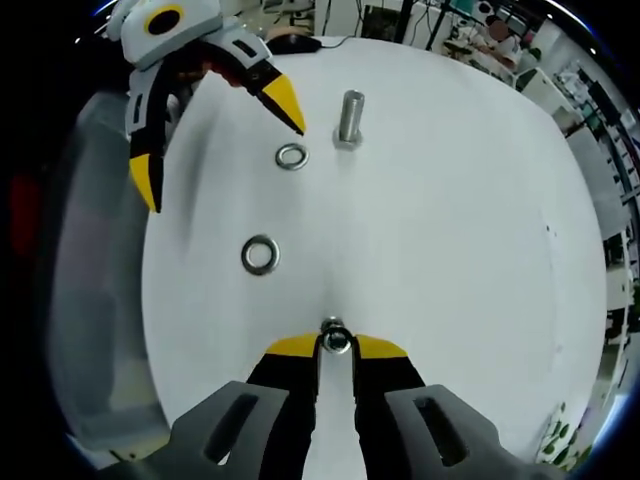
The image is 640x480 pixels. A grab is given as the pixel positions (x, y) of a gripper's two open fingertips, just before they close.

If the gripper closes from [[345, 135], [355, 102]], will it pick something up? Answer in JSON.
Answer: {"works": true}

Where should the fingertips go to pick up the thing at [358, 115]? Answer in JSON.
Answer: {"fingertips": [[335, 122], [366, 115]]}

